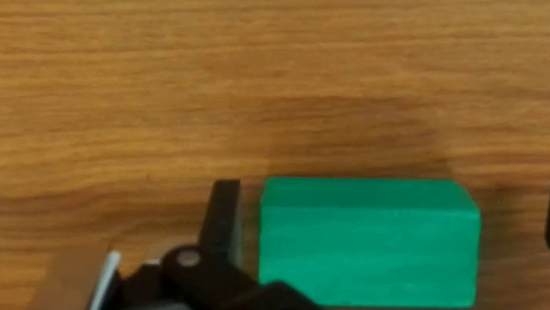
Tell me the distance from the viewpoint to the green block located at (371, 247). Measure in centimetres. About 16.0 centimetres from the camera.
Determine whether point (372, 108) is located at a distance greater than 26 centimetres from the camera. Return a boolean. False
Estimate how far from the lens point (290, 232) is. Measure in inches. 6.4 inches or so.
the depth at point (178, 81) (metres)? That's 0.182 metres.
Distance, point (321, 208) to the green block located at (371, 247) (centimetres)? They're about 1.8 centimetres apart.
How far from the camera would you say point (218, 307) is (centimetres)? The depth is 9.7 centimetres.
